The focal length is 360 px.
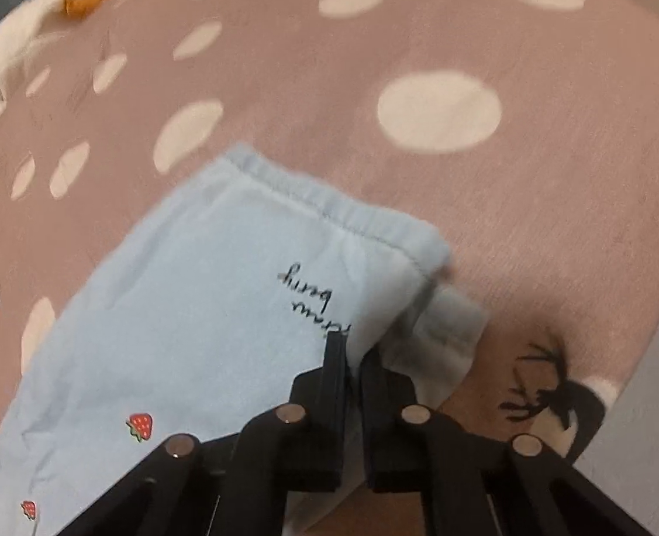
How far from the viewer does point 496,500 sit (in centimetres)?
6.4

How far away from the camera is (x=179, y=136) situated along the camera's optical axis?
0.24 meters

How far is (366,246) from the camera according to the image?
0.14m

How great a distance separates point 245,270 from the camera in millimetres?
154

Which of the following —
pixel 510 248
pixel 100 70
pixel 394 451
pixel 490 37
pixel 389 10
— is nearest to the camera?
pixel 394 451

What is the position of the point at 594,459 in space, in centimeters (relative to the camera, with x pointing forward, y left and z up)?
(9.6, -10.1, -7.7)

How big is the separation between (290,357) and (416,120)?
5.27 inches

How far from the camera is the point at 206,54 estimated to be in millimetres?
298

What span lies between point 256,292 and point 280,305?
1.3cm

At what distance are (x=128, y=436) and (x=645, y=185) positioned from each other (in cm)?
28.7

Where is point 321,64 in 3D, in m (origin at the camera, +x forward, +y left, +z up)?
(0.223, 0.008, 0.142)

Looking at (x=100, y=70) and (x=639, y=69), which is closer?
(x=639, y=69)

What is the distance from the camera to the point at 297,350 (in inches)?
5.25

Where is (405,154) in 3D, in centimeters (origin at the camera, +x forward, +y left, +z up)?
(16.8, -3.7, 5.6)

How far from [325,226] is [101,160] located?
0.26 m

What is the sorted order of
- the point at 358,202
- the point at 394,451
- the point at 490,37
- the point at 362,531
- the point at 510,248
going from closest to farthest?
the point at 394,451, the point at 362,531, the point at 510,248, the point at 358,202, the point at 490,37

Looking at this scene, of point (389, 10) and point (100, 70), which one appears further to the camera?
point (100, 70)

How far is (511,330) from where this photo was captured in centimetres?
12.3

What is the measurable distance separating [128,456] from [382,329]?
139 mm

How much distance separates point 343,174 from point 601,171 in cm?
13.2

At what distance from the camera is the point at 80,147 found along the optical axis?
0.31m

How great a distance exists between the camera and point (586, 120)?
0.478 ft

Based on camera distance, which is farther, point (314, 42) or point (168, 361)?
point (314, 42)
